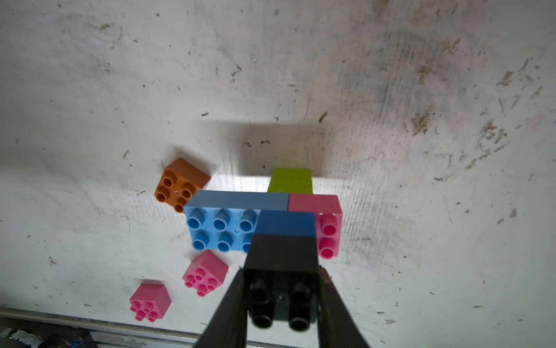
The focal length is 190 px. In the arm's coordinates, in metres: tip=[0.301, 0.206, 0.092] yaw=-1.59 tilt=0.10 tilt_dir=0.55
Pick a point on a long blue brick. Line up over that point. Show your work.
Long blue brick: at (221, 213)
Spot straight below the gripper: (284, 280)
Error right in the picture ≈ -0.039 m
Error up in the picture ≈ 0.016 m
Picture right, in the arm's axes = (cos(yaw), sin(yaw)) = (cos(-1.59), sin(-1.59)) = (-0.019, -1.000)
Picture up, in the arm's axes = (-sin(yaw), cos(yaw)) = (1.000, -0.019)
Move = error right × picture right + error up × picture up = -0.039 × (-0.019, -1.000) + 0.016 × (1.000, -0.019) = (0.017, 0.039) m
Target = tip + move = (0.301, 0.206) + (0.017, 0.039) = (0.318, 0.245) m
Length of the move = √(0.017² + 0.039²) = 0.043 m
Lined up before the move (within 0.02 m)? 0.043 ≥ 0.02, so no
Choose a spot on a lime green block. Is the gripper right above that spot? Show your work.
Lime green block: at (290, 180)
Spot straight below the gripper: (284, 280)
Error right in the picture ≈ 0.002 m
Error up in the picture ≈ 0.019 m
Picture right, in the arm's axes = (cos(yaw), sin(yaw)) = (cos(-1.59), sin(-1.59)) = (-0.019, -1.000)
Picture up, in the arm's axes = (-sin(yaw), cos(yaw)) = (1.000, -0.019)
Move = error right × picture right + error up × picture up = 0.002 × (-0.019, -1.000) + 0.019 × (1.000, -0.019) = (0.019, -0.002) m
Target = tip + move = (0.301, 0.206) + (0.019, -0.002) = (0.320, 0.204) m
Length of the move = √(0.019² + (-0.002)²) = 0.019 m
Lined up (within 0.02 m)? 0.019 < 0.02, so yes
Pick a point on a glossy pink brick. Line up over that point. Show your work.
Glossy pink brick: at (149, 301)
Spot straight below the gripper: (284, 280)
Error right in the picture ≈ -0.156 m
Error up in the picture ≈ -0.127 m
Picture right, in the arm's axes = (cos(yaw), sin(yaw)) = (cos(-1.59), sin(-1.59)) = (-0.019, -1.000)
Picture up, in the arm's axes = (-sin(yaw), cos(yaw)) = (1.000, -0.019)
Move = error right × picture right + error up × picture up = -0.156 × (-0.019, -1.000) + (-0.127) × (1.000, -0.019) = (-0.124, 0.158) m
Target = tip + move = (0.301, 0.206) + (-0.124, 0.158) = (0.177, 0.364) m
Length of the move = √((-0.124)² + 0.158²) = 0.201 m
Lined up before the move (within 0.02 m)? 0.201 ≥ 0.02, so no
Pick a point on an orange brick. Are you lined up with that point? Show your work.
Orange brick: at (182, 180)
Spot straight below the gripper: (284, 280)
Error right in the picture ≈ -0.086 m
Error up in the picture ≈ 0.016 m
Picture right, in the arm's axes = (cos(yaw), sin(yaw)) = (cos(-1.59), sin(-1.59)) = (-0.019, -1.000)
Picture up, in the arm's axes = (-sin(yaw), cos(yaw)) = (1.000, -0.019)
Move = error right × picture right + error up × picture up = -0.086 × (-0.019, -1.000) + 0.016 × (1.000, -0.019) = (0.018, 0.086) m
Target = tip + move = (0.301, 0.206) + (0.018, 0.086) = (0.319, 0.292) m
Length of the move = √(0.018² + 0.086²) = 0.088 m
Lined up (within 0.02 m)? 0.088 ≥ 0.02, so no
